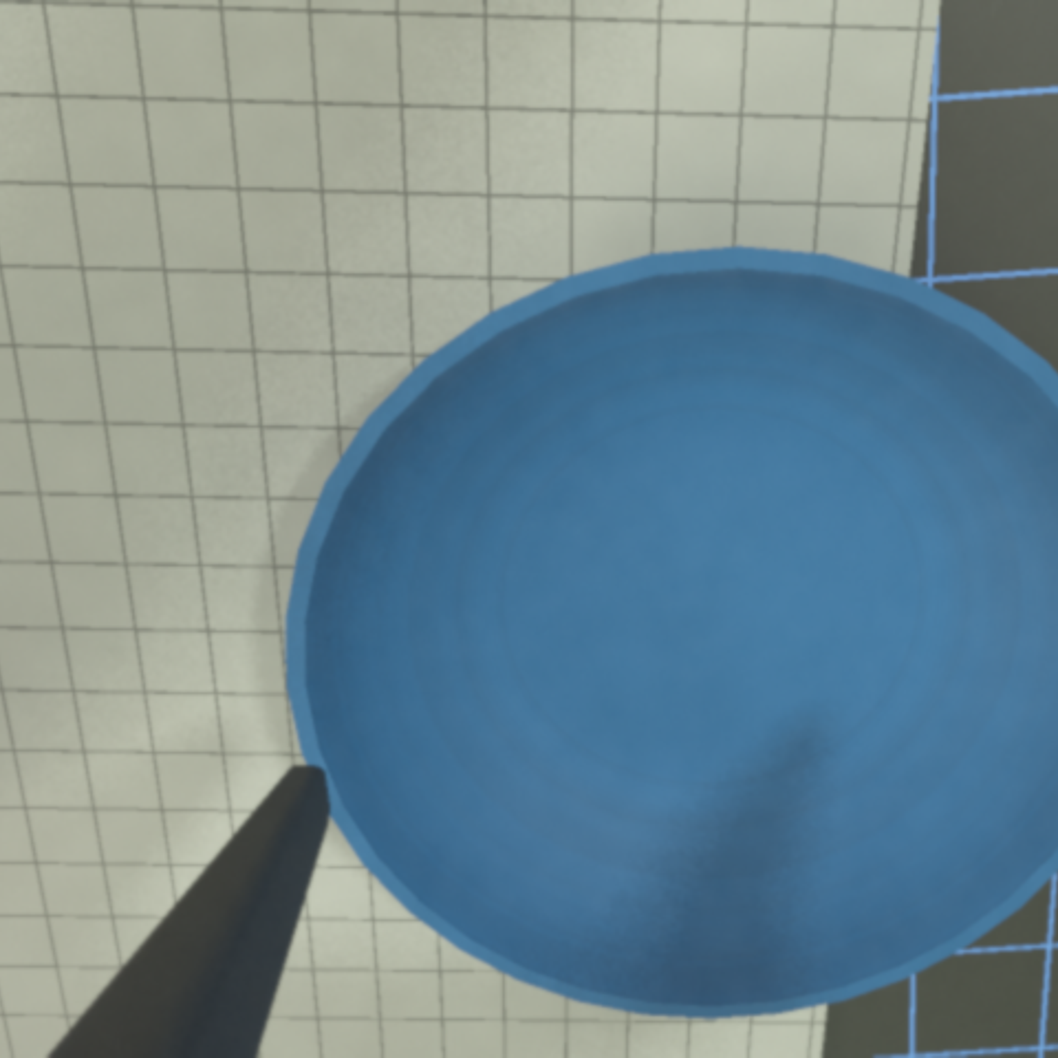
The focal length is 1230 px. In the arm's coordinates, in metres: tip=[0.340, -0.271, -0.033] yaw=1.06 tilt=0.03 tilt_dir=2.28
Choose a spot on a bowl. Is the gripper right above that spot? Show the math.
Bowl: pixel (724, 633)
Where the gripper would land: (692, 563)
Gap right in the image ≈ 0.006 m
Gap up in the image ≈ -0.014 m
Image right, in the arm's axes = (cos(yaw), sin(yaw)) = (cos(1.06), sin(1.06)) = (0.489, 0.872)
Image up, in the arm's axes = (-sin(yaw), cos(yaw)) = (-0.872, 0.489)
Move = gap right × image right + gap up × image up = 0.006 × (0.489, 0.872) + (-0.014) × (-0.872, 0.489) = (0.015, -0.002) m
Goal = tip + move = (0.340, -0.271) + (0.015, -0.002) = (0.355, -0.273) m
Length of the move = √(0.015² + (-0.002)²) = 0.015 m
Lined up (within 0.02 m)? 0.015 < 0.02, so yes
